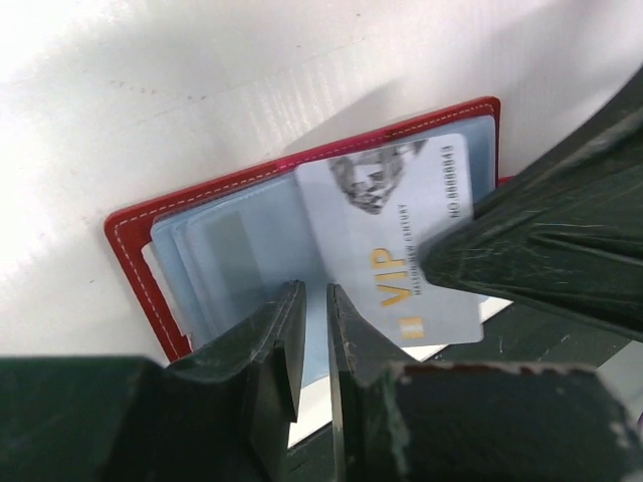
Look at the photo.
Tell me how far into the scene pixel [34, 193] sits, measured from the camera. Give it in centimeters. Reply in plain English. As far as I can tell, pixel [34, 193] is 10.9 cm from the camera.
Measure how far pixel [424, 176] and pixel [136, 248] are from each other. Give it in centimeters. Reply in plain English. Measured point to point, pixel [424, 176] and pixel [136, 248] are 9.6 cm apart.
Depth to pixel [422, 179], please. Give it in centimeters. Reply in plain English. The depth of pixel [422, 179] is 12.9 cm.
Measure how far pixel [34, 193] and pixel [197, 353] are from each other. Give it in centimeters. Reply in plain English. Taking depth into account, pixel [34, 193] and pixel [197, 353] are 7.3 cm apart.
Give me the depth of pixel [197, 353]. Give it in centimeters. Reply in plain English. Pixel [197, 353] has a depth from the camera of 7.8 cm.
